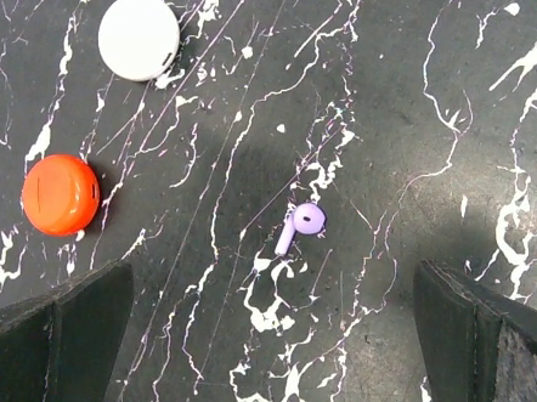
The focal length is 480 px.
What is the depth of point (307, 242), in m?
0.252
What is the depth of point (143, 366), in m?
0.282
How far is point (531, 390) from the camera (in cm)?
7.8
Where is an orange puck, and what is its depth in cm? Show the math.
Location: (60, 194)
Edges: (60, 154), (60, 235)
Span in pixels = 235 - 154 = 81 px
True span ≈ 4.8 cm
Depth = focal length * true span / span in pixels = 480 * 4.8 / 81 = 28.4 cm
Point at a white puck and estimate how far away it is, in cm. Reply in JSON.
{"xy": [139, 28], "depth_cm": 26.8}
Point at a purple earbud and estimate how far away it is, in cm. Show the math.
Location: (309, 219)
Edges: (280, 237), (322, 210)
Span in pixels = sqrt((322 - 280)^2 + (237 - 210)^2) = 50 px
True span ≈ 2.7 cm
Depth = focal length * true span / span in pixels = 480 * 2.7 / 50 = 25.9 cm
